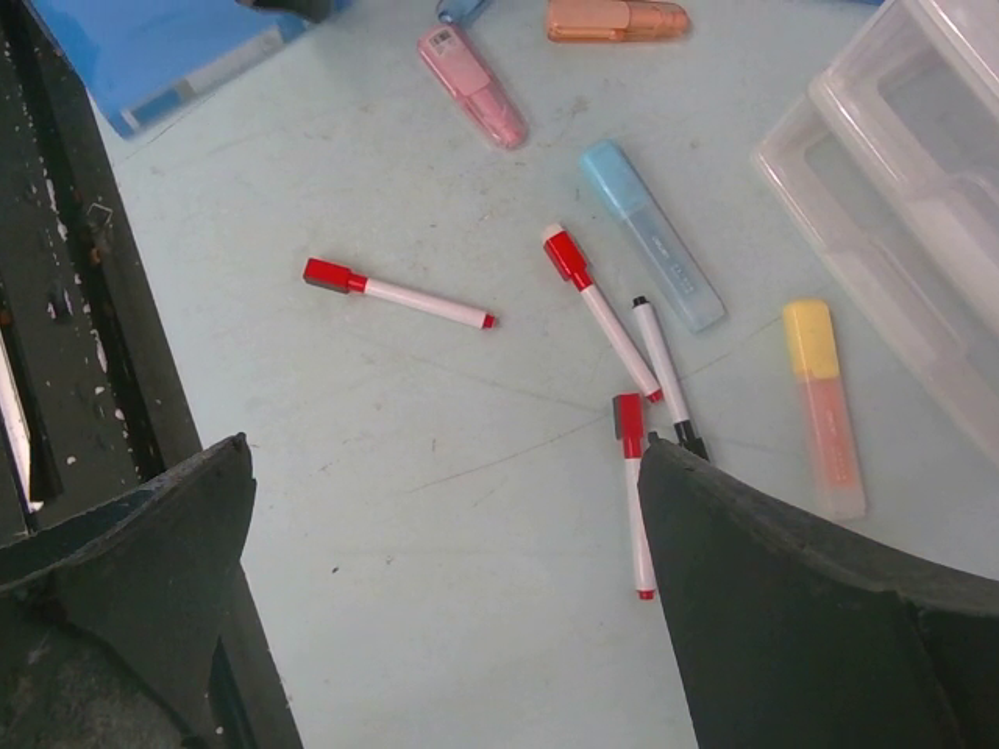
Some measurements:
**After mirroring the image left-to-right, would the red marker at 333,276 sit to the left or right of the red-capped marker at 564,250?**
right

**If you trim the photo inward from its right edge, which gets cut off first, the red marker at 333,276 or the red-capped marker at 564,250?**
the red-capped marker

